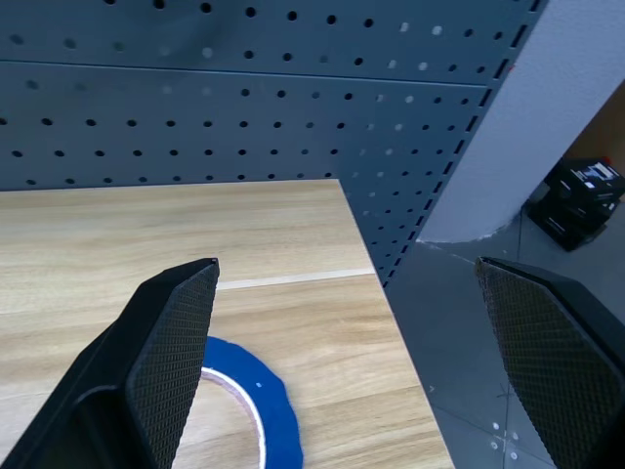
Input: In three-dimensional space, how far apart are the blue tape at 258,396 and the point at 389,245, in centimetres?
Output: around 33.0 cm
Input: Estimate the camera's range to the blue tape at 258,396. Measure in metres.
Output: around 0.197 m
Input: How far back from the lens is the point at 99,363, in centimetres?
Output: around 6.0 cm
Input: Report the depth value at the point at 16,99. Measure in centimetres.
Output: around 22.8 cm
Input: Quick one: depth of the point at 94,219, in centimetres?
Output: around 26.7 cm
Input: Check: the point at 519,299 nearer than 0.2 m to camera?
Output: yep
